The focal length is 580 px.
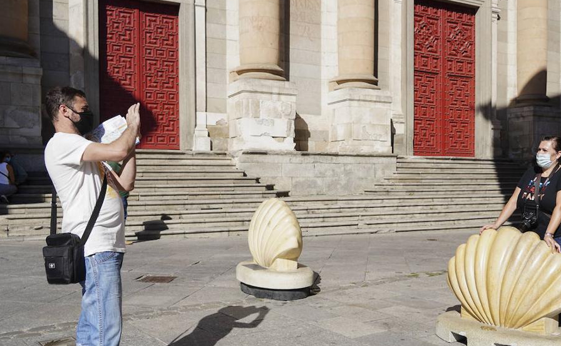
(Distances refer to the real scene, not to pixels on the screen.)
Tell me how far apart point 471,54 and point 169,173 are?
11.7 m

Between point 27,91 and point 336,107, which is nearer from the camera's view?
point 27,91

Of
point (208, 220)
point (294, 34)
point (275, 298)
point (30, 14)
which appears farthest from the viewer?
point (294, 34)

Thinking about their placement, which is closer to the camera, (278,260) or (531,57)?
(278,260)

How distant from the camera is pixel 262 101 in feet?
46.1

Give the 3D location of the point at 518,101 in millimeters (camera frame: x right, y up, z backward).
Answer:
(8149, 2445, -19393)

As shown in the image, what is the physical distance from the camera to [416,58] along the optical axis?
59.4 feet

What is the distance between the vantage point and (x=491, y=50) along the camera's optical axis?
19.4 metres

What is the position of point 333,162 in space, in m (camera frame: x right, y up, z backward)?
(1.31, 0.25, -14.30)

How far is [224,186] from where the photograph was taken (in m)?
12.8

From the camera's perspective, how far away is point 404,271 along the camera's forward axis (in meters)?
7.50

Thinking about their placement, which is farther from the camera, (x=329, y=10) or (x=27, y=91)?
(x=329, y=10)

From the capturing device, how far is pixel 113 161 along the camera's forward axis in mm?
3184

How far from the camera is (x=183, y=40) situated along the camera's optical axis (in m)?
15.3

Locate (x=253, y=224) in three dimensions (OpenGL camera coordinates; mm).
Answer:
(-292, -579, -6484)

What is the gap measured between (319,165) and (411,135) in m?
4.85

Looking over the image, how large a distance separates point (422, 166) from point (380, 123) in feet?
6.20

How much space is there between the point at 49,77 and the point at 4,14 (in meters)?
1.81

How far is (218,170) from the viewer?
529 inches

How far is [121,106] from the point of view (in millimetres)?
14857

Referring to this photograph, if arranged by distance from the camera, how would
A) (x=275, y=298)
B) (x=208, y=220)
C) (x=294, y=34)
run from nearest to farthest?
(x=275, y=298), (x=208, y=220), (x=294, y=34)

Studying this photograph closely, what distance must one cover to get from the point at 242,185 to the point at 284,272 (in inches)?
282

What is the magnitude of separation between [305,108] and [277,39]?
2.26 metres
